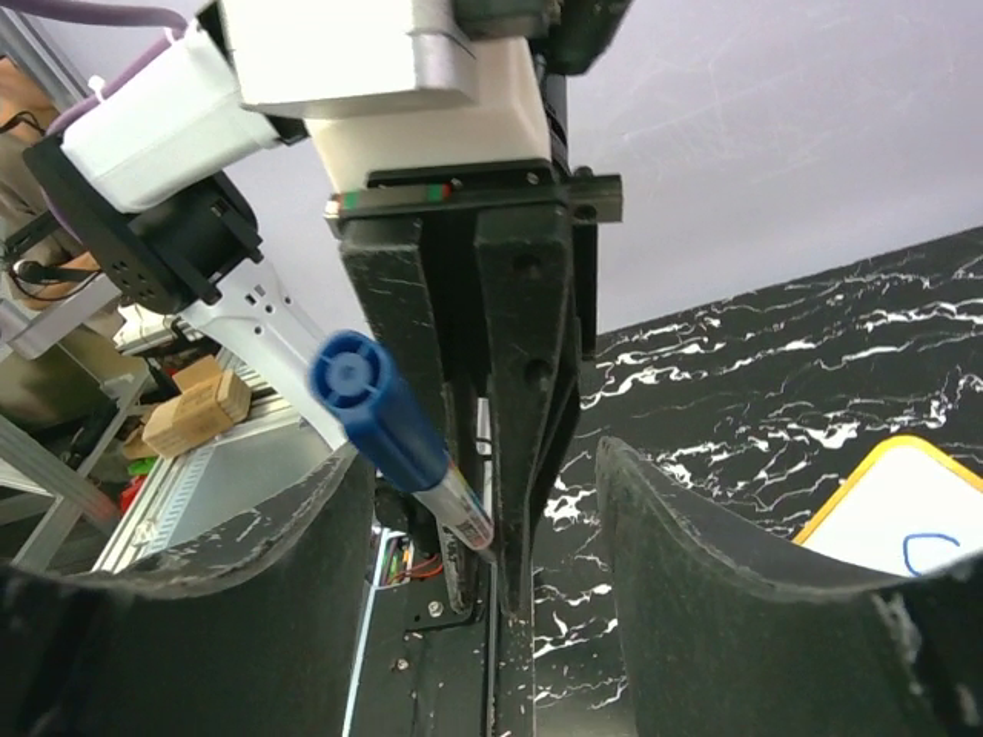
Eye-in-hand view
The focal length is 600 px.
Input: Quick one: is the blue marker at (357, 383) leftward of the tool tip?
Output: yes
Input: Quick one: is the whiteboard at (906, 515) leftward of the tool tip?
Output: no
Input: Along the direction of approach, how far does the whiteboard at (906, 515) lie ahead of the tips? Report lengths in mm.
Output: 71 mm
